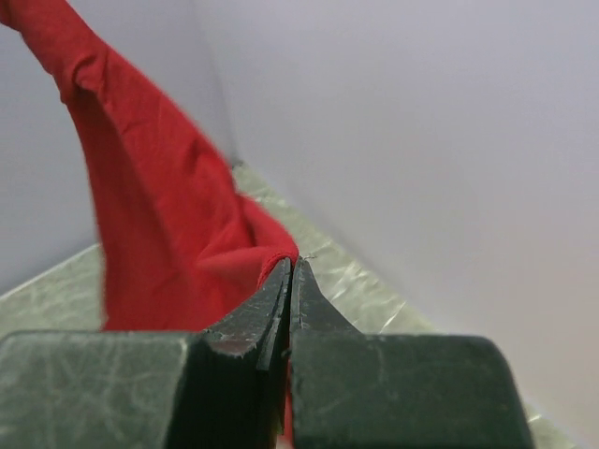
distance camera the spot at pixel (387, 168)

0.515 meters

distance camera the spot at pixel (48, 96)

0.647 meters

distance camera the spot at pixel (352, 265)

0.708 meters

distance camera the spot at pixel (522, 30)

0.292 meters

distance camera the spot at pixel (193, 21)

0.734 meters

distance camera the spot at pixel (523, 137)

0.336 meters

